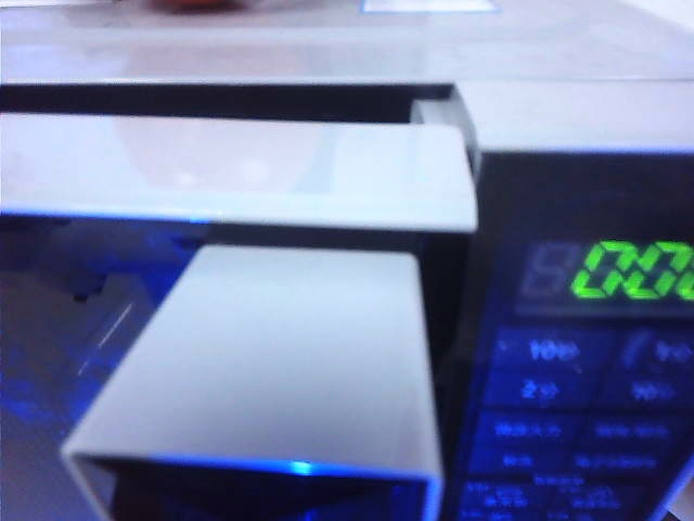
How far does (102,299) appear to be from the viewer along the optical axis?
0.079m

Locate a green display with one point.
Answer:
(634,272)

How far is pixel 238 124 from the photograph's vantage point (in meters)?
0.083

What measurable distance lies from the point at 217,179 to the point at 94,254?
2.1 centimetres

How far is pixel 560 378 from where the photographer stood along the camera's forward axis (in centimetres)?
8.8

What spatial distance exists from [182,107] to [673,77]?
0.107 meters

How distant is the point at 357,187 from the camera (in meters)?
0.071

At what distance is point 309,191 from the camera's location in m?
0.069

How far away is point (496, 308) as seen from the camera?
3.18 inches

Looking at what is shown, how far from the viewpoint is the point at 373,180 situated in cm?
7.2

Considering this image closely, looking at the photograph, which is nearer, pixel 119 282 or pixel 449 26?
pixel 119 282

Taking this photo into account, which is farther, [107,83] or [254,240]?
[107,83]

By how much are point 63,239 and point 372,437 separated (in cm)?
5.4

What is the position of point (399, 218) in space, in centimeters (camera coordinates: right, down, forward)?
(0.6, -0.5, 6.6)

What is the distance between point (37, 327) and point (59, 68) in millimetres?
62

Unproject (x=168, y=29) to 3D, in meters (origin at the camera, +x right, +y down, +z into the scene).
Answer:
(-0.052, -0.065, 0.140)

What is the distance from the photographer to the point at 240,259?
0.066m

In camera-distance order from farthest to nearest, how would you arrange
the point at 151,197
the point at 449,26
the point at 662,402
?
the point at 449,26 → the point at 662,402 → the point at 151,197
